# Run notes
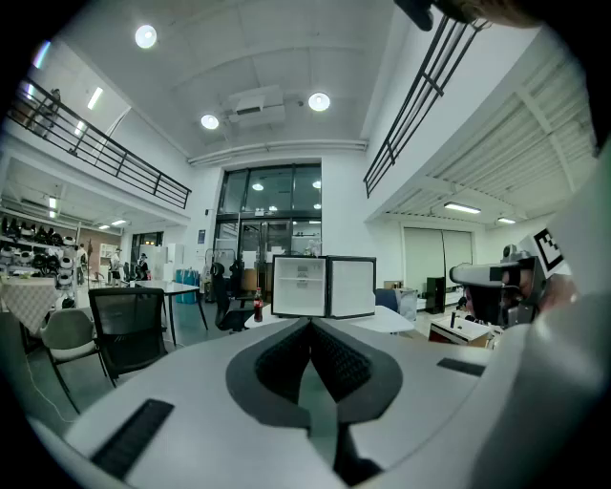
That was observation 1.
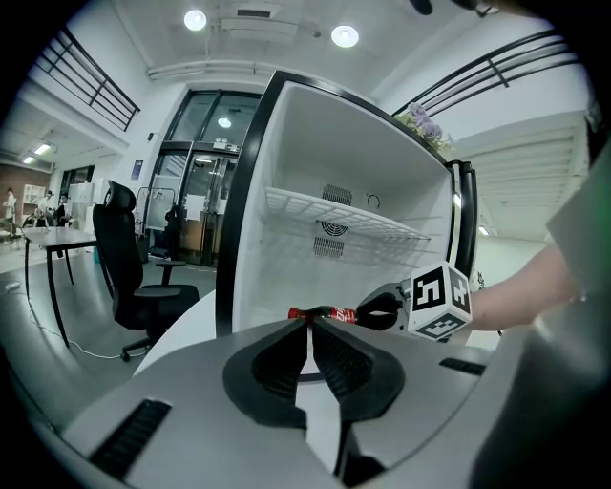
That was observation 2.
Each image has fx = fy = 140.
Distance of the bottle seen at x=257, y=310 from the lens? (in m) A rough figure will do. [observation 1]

0.9

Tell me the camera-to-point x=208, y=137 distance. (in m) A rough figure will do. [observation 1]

3.4

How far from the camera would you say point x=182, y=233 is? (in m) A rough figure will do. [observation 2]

2.5

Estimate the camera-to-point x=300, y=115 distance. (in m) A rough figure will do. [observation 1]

3.1

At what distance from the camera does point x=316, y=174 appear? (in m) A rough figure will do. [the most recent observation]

0.4

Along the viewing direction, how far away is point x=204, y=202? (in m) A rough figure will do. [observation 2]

2.6

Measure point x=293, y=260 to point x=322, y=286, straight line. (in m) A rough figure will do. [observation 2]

0.1

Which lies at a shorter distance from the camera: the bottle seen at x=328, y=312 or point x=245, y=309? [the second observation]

point x=245, y=309

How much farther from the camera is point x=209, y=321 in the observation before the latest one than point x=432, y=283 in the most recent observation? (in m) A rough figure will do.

2.2

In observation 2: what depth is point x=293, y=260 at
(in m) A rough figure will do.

0.4

